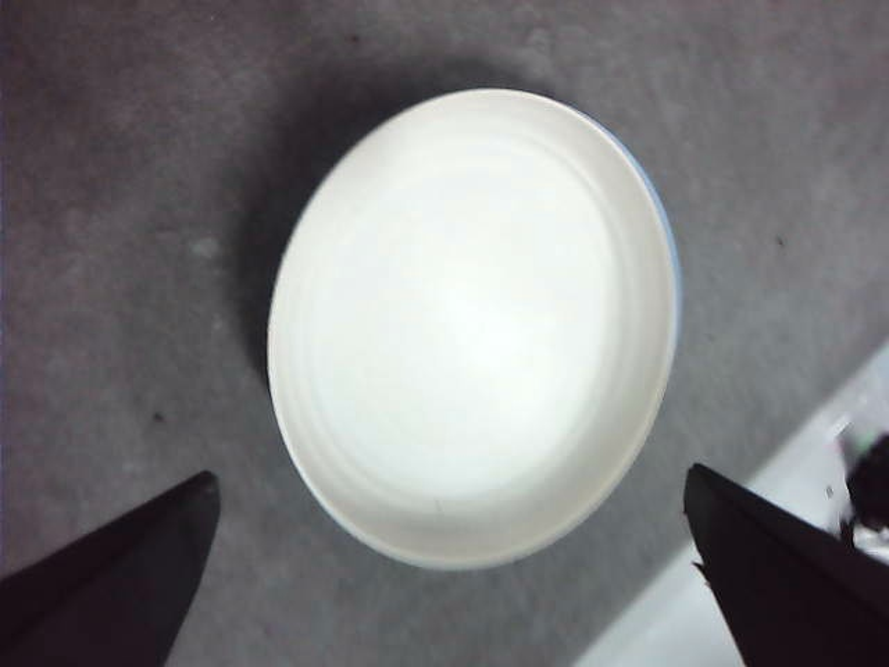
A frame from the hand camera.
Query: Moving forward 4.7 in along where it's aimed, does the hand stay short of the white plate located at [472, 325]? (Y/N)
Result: Y
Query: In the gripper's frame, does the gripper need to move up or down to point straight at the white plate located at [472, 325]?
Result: down
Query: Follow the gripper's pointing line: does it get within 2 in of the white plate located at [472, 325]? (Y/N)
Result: Y
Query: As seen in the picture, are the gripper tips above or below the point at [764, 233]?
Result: below
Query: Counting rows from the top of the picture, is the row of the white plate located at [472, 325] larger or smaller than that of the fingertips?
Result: smaller
